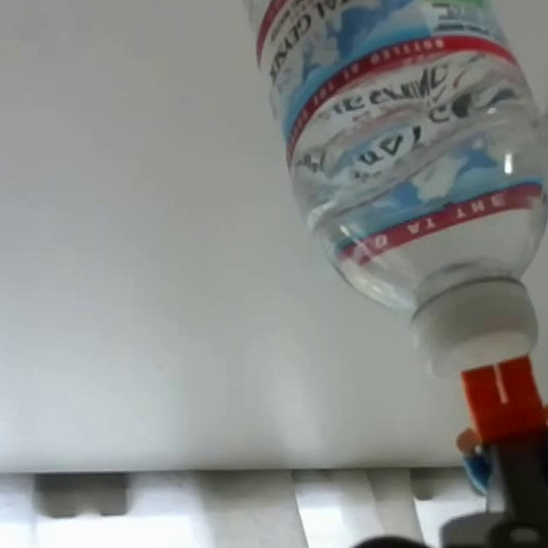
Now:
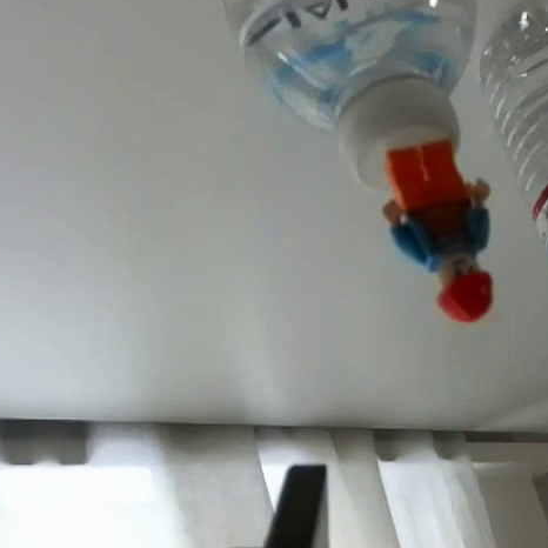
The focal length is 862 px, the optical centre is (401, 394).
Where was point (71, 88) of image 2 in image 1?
[118, 182]
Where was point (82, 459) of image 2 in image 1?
[123, 509]
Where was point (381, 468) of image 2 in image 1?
[418, 507]
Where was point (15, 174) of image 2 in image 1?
[61, 259]
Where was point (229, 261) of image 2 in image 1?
[271, 326]
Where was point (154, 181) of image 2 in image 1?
[199, 259]
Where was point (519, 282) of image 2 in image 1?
out of view
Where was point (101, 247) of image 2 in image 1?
[145, 319]
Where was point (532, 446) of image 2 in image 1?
out of view
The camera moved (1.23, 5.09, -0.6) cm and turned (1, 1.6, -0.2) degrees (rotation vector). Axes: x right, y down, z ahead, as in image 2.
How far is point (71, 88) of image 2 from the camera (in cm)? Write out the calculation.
Match in image 1: (118, 182)
Lens distortion: small
With the camera's turn undone = (118, 182) rotated by (-1, -1.6, 0.2) degrees = (93, 195)
Parallax in y = 195 − 88 = 107 px
Pixels from centre = 195 − 394 = -199 px
Depth = (focal length × move down − pixels from centre × move ahead) / parallax = (862 × 5.09 − (-199) × (-0.6)) / 107 = (4387.58 − 119.4) / 107 = 4268.18 / 107 = 39.9 cm
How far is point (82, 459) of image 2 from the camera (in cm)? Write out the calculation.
Match in image 1: (123, 509)
Lens distortion: small
With the camera's turn undone = (123, 509) rotated by (-1, -1.6, 0.2) degrees = (95, 524)
Parallax in y = 524 − 459 = 65 px
Pixels from centre = 524 − 394 = 130 px
Depth = (focal length × move down − pixels from centre × move ahead) / parallax = (862 × 5.09 − 130 × (-0.6)) / 65 = (4387.58 − (-78)) / 65 = 4465.58 / 65 = 68.7 cm
